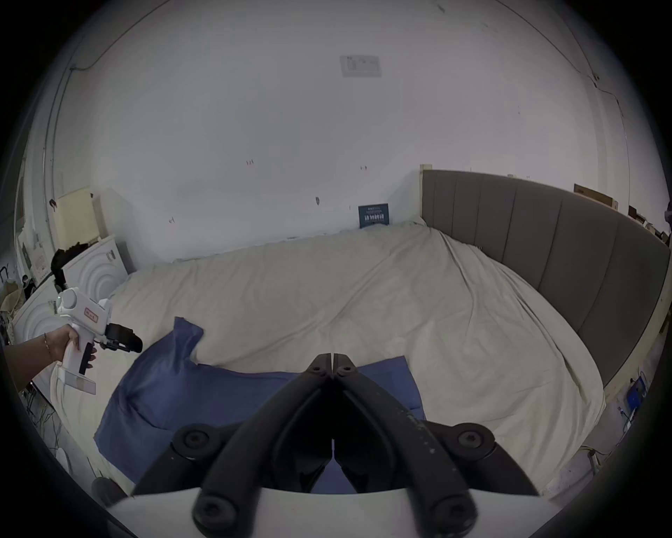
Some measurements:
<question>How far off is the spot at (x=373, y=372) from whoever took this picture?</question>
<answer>30.2cm.</answer>
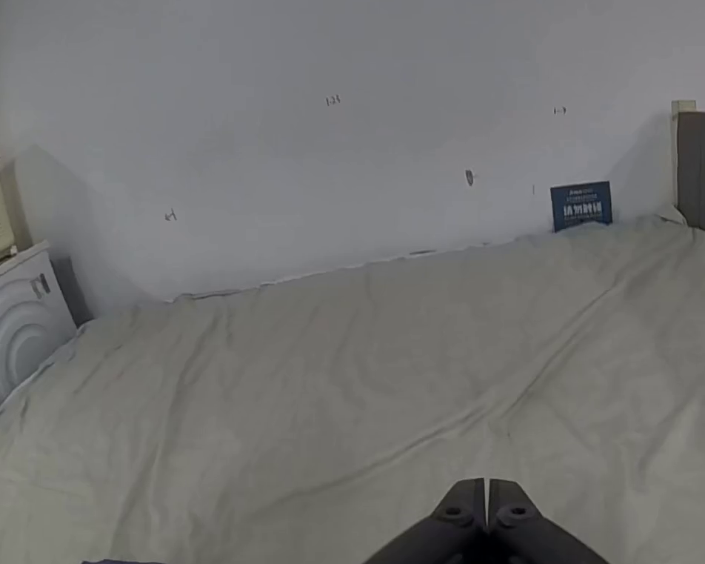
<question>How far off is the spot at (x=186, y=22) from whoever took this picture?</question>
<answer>112.3cm.</answer>
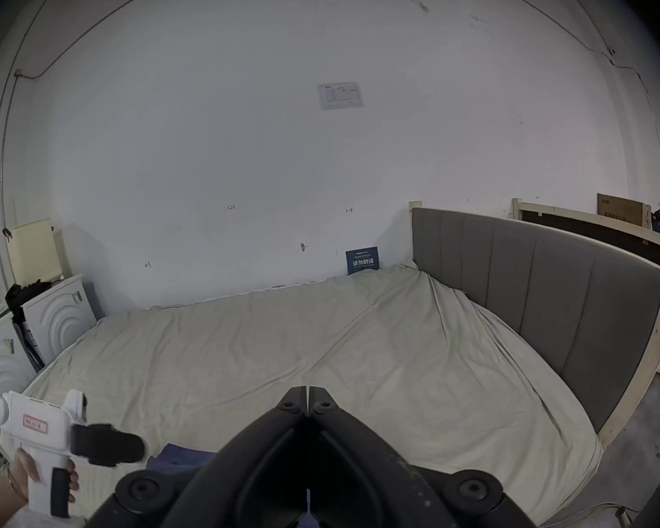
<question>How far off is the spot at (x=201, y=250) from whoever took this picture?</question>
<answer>120.0cm.</answer>
